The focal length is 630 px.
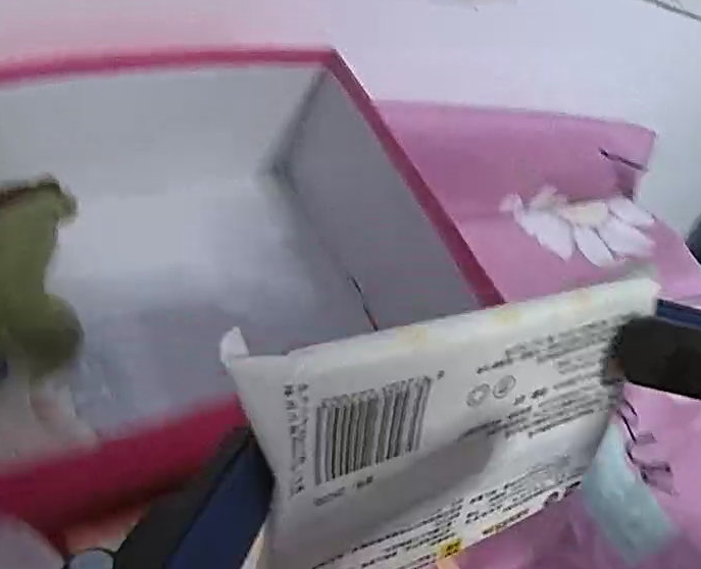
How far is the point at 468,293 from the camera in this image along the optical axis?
267 millimetres

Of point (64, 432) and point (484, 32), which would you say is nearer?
point (64, 432)

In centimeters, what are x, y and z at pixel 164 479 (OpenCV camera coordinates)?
(-6.6, 6.5, 20.0)

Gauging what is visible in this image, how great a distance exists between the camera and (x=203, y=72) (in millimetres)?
292

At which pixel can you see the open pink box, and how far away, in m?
[426,197], 0.284 m

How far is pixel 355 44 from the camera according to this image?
0.366 meters

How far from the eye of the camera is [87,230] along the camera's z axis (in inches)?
11.87

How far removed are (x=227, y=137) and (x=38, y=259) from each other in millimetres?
136

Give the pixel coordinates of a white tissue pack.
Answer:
[426,421]

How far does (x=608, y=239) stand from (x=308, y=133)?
0.277m

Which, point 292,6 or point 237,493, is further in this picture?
point 292,6

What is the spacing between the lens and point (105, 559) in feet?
0.257

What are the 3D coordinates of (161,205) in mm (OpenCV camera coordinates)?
(-107, -42, 338)

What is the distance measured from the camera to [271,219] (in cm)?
35.8

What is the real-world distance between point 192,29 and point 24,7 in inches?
3.73

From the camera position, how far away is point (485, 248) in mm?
426

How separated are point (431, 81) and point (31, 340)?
0.304m

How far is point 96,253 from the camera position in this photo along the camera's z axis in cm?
30.4
